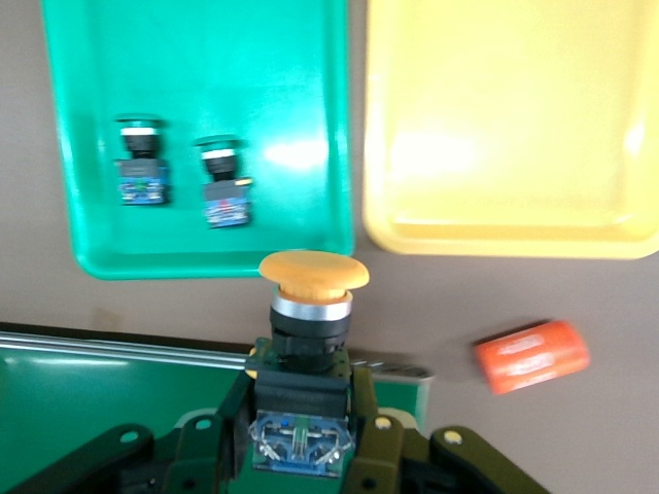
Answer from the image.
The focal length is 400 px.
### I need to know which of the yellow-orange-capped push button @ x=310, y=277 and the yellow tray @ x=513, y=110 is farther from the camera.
the yellow tray

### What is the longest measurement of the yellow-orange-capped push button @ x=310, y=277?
roughly 3.7 cm

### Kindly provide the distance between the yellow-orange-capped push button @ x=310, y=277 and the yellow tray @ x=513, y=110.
roughly 30.1 cm

